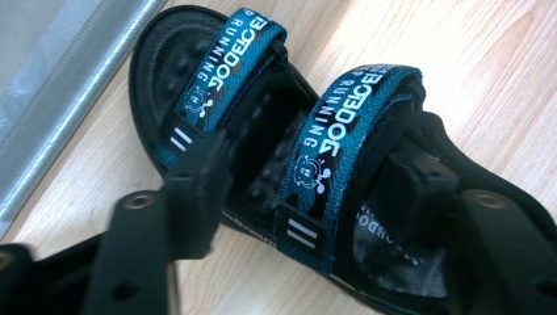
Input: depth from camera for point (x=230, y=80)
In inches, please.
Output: ~4 in
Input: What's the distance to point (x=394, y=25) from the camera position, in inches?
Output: ~6 in
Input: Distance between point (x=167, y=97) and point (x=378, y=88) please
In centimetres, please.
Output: ~9 cm
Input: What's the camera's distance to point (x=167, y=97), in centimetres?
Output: ~12 cm
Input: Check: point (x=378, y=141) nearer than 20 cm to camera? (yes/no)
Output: Yes
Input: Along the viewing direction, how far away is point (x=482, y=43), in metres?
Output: ~0.17 m
